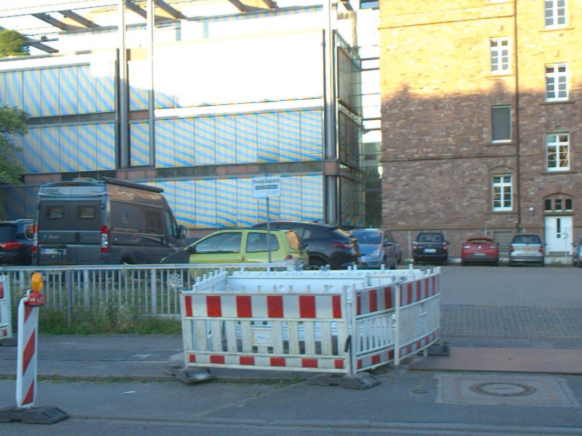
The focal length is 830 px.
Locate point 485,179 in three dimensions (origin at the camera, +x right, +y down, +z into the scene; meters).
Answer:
(11.31, -2.14, 49.22)

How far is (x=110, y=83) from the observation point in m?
55.2

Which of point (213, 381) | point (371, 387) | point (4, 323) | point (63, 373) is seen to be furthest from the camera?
point (4, 323)

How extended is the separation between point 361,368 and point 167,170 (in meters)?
45.9

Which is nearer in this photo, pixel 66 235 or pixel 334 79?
pixel 66 235

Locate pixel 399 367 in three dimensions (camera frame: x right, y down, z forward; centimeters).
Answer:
(129, 170, 1004)

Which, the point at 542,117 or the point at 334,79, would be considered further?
the point at 334,79

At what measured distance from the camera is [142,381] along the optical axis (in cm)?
1041

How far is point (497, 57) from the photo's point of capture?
49417 mm

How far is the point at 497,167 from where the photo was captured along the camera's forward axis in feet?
161

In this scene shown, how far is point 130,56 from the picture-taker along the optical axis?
55733 millimetres

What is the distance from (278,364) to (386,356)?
1.30 metres

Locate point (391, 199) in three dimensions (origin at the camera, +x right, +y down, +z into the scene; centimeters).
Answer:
(601, -105, 5056)

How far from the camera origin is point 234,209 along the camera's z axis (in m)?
52.7

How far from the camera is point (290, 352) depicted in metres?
12.0

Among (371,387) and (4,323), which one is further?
(4,323)

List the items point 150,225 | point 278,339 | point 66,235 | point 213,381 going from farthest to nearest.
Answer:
point 150,225 > point 66,235 > point 278,339 > point 213,381

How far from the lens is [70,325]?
48.4ft

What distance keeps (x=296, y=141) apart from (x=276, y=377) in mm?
42206

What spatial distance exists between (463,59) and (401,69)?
3.67m

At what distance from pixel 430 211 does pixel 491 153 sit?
184 inches

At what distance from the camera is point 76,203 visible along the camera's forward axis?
19.4m

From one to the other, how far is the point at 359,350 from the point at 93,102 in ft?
160
